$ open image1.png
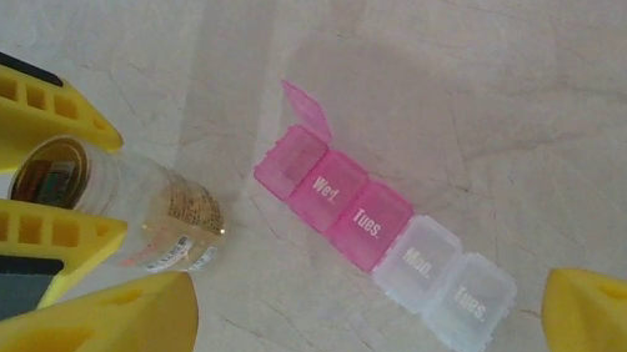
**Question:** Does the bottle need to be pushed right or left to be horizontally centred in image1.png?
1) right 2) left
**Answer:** 1

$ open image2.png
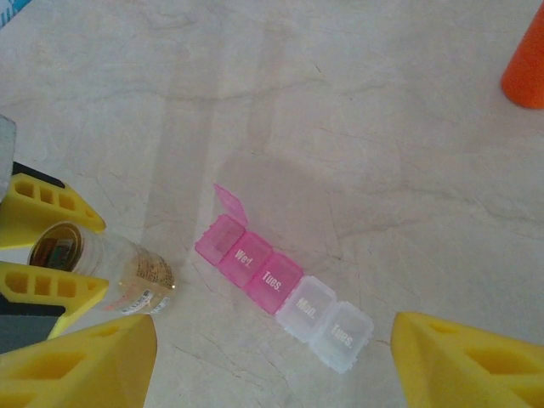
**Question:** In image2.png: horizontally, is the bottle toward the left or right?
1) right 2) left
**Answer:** 2

